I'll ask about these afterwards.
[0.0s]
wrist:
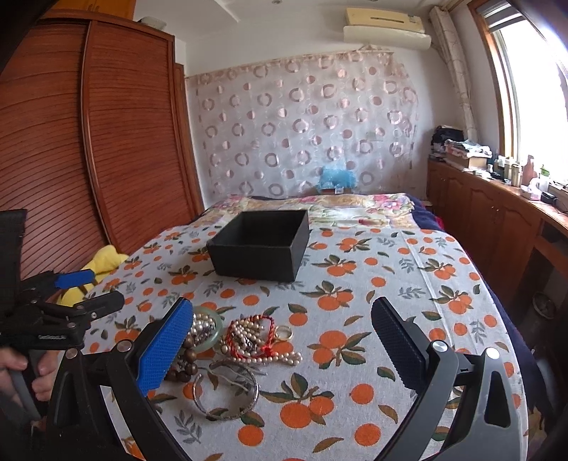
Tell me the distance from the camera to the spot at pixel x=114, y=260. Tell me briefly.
Around 587 mm.
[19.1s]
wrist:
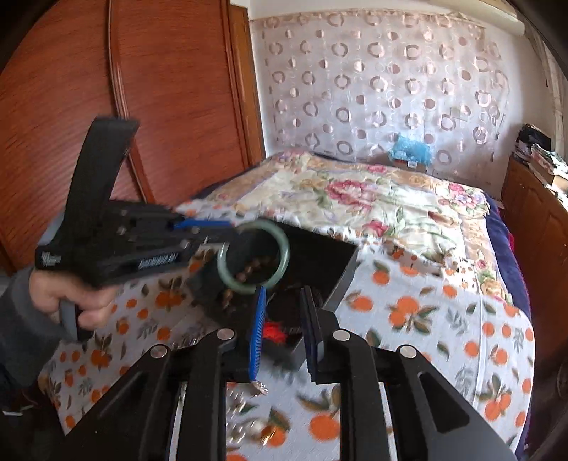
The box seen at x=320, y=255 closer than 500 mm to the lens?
yep
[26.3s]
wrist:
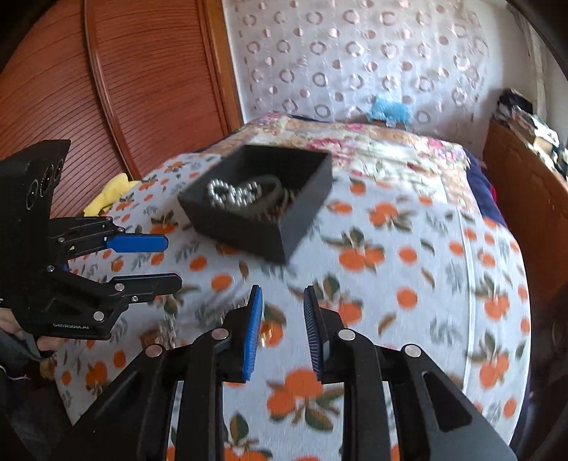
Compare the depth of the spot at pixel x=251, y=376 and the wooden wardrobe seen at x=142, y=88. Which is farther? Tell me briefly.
Farther: the wooden wardrobe seen at x=142, y=88
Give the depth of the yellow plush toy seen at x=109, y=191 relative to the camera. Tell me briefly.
Looks like 532 mm.
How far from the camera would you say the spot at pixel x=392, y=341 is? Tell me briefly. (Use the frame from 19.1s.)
The spot at pixel x=392, y=341 sits about 179 mm away.
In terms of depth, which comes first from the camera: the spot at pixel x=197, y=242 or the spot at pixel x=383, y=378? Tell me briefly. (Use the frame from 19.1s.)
It's the spot at pixel x=383, y=378.
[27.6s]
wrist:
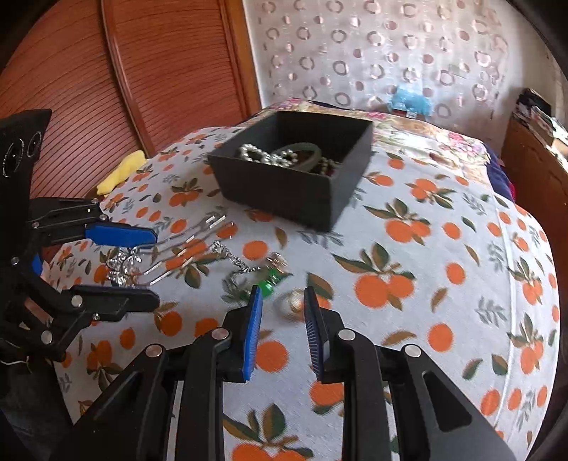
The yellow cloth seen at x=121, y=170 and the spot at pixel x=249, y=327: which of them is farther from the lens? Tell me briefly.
The yellow cloth seen at x=121, y=170.
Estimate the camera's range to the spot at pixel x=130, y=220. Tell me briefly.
Maybe 246 mm.
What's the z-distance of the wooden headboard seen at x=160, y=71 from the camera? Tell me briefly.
Maybe 635 mm.
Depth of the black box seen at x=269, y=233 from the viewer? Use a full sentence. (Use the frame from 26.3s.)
The camera is 176 mm from the black box seen at x=269, y=233.
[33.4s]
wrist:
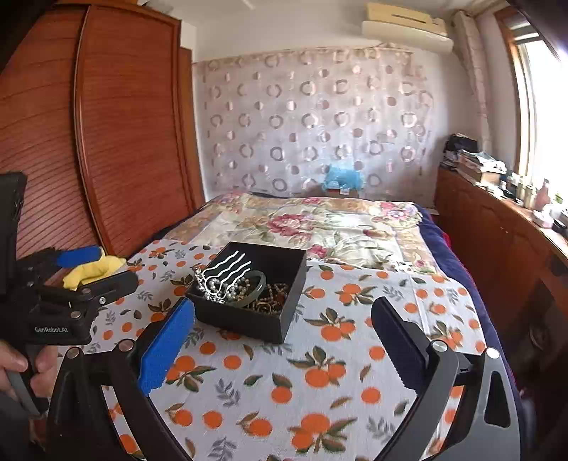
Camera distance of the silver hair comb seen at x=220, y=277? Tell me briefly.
Looks like 310 mm.
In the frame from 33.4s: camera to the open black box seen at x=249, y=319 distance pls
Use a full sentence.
The camera is 230 mm from the open black box seen at x=249, y=319.
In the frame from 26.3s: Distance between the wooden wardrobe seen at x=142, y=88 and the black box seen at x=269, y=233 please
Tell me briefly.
My estimate is 1036 mm.
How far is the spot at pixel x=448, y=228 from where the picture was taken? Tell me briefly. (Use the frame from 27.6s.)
I'd say 163 mm.
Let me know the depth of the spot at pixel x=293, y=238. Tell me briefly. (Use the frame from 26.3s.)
About 197 mm from the camera.
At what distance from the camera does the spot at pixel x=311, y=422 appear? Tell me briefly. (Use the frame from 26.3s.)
Looks like 111 mm.
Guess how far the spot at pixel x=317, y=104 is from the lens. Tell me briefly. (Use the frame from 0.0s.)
I'd say 1778 mm.
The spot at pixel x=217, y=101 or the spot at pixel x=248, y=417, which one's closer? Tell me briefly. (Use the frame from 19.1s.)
Should be the spot at pixel x=248, y=417.
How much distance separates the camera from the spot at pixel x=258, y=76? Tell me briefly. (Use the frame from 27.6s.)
Around 1811 mm.
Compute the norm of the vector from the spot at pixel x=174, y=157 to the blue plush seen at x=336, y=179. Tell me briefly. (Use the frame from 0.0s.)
Just about 1456 mm.
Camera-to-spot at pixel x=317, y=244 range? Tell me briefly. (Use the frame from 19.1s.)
233 mm.
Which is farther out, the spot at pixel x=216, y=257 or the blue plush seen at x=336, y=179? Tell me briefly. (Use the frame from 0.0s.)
the blue plush seen at x=336, y=179
